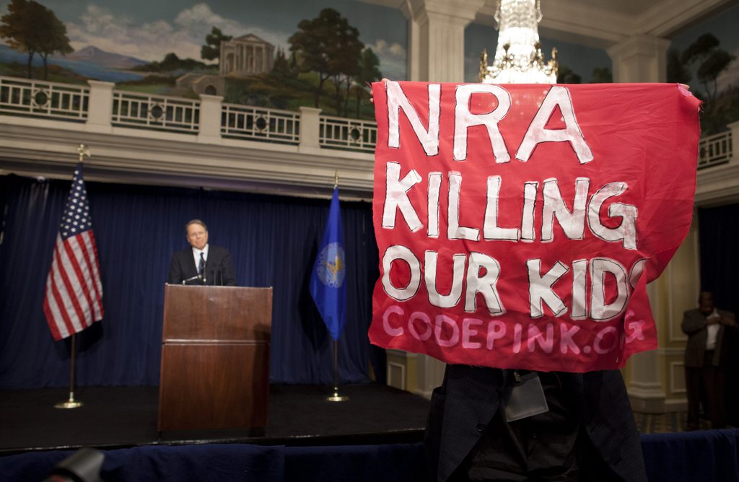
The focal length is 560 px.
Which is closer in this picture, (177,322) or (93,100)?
(177,322)

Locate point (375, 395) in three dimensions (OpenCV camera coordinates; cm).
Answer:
(8, 192, 690)

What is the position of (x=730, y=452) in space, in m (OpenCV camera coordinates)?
(1.49, 0.88, 2.30)

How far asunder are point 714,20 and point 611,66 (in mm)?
1528

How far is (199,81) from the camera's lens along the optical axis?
7453 mm

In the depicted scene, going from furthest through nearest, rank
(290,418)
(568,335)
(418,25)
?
1. (418,25)
2. (290,418)
3. (568,335)

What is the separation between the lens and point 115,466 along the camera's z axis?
72.0 inches

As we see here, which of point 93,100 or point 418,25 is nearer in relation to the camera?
point 93,100

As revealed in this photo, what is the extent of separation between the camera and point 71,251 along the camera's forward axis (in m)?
5.80

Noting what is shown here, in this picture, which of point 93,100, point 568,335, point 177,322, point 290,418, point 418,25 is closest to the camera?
point 568,335

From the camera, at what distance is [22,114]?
21.8ft

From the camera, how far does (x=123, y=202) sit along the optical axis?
7.59m

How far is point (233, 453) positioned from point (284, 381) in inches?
241

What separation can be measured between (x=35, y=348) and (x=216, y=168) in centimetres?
322

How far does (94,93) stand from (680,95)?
6.61 metres

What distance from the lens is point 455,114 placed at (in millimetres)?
1640

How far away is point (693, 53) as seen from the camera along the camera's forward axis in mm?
8297

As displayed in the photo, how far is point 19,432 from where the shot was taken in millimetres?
4371

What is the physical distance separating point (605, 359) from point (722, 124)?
7885mm

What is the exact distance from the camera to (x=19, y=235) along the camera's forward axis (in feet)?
23.3

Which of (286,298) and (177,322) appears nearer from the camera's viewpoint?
(177,322)

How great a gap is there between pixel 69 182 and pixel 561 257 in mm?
7322

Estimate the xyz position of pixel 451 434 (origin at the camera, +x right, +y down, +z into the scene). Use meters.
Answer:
(0.21, 0.49, 1.41)
